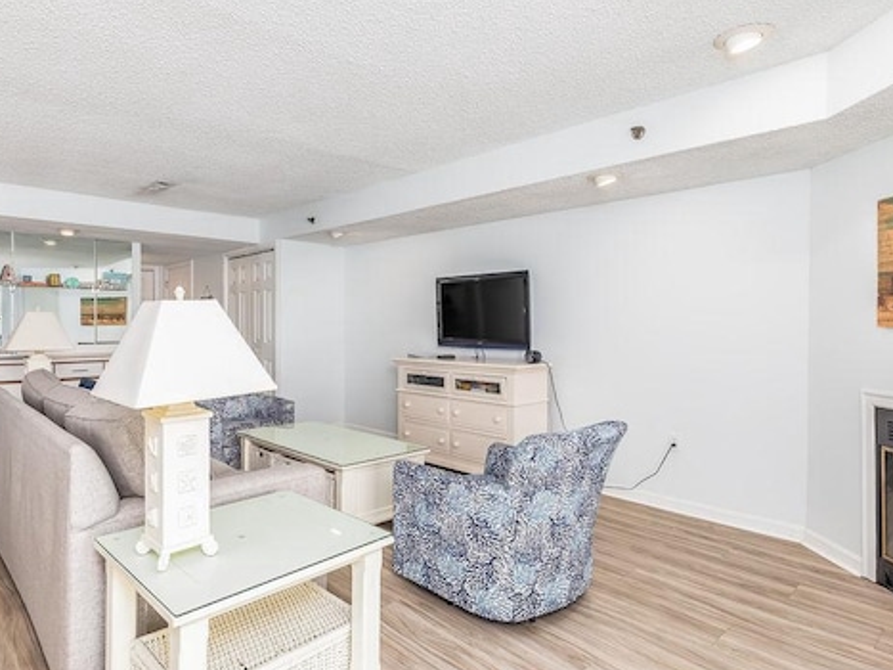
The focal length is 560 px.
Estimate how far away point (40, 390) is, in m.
2.954
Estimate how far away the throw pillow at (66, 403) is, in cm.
248.2
